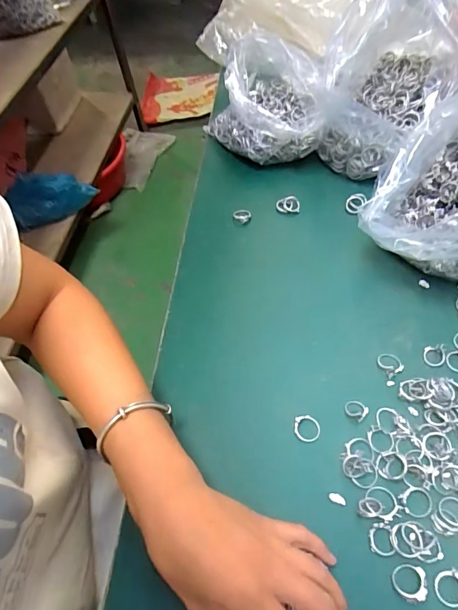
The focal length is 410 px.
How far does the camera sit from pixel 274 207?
0.495 metres

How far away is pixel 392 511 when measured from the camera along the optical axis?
0.298 metres

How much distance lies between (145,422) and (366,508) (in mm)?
174

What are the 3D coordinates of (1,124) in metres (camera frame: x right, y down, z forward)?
(-0.726, -0.578, 1.301)

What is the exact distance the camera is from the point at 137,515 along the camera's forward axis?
261mm

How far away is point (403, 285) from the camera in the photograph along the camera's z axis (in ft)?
1.393

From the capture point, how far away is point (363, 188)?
0.500 metres

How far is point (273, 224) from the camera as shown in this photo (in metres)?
0.485

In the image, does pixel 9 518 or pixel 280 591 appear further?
pixel 280 591

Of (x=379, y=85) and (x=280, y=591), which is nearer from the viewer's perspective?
(x=280, y=591)

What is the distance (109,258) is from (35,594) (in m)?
1.264

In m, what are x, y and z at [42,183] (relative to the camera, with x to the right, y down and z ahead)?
(-0.554, -0.360, 1.205)

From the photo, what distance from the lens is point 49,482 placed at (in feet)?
0.866

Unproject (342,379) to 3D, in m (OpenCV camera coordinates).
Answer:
(0.102, 0.067, 0.366)

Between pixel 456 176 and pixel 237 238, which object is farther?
pixel 237 238

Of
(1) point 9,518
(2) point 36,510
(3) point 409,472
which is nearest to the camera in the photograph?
(1) point 9,518

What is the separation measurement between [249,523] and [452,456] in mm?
171

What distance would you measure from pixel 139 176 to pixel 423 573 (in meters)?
1.573

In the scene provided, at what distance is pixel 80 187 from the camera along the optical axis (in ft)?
4.052

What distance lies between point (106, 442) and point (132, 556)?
0.282ft

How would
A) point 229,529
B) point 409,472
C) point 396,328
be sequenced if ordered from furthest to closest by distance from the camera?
1. point 396,328
2. point 409,472
3. point 229,529

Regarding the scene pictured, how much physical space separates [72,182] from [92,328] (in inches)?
40.20

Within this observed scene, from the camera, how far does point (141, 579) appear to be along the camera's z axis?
0.288 meters
